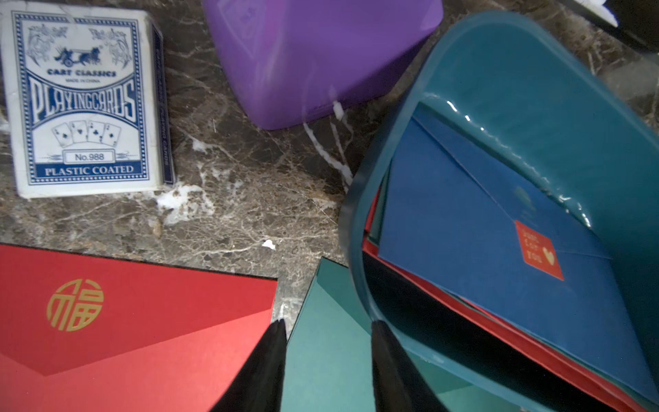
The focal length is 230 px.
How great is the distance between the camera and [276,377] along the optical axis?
7.9cm

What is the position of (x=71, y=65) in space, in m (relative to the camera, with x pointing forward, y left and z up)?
(0.120, 0.131, 0.066)

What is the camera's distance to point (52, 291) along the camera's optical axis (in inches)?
5.27

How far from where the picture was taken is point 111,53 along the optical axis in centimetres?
12.3

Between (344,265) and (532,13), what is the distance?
259mm

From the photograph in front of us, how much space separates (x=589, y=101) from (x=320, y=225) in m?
0.17

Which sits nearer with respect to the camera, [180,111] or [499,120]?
[180,111]

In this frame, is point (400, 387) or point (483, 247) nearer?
point (400, 387)

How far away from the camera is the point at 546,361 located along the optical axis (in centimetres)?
12.1

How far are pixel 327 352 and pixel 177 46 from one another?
218 millimetres

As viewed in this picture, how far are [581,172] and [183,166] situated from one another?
0.29 metres

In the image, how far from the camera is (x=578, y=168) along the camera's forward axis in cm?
17.9

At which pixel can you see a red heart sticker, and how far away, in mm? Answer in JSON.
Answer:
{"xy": [539, 250], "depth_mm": 144}

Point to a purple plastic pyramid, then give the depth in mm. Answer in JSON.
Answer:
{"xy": [314, 53], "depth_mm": 90}

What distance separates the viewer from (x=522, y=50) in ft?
0.40

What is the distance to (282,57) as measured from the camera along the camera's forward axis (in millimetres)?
87

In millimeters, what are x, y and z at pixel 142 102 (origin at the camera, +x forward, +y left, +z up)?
(126, 99, 50)

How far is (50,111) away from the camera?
118 millimetres

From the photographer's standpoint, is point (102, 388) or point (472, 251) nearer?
point (472, 251)
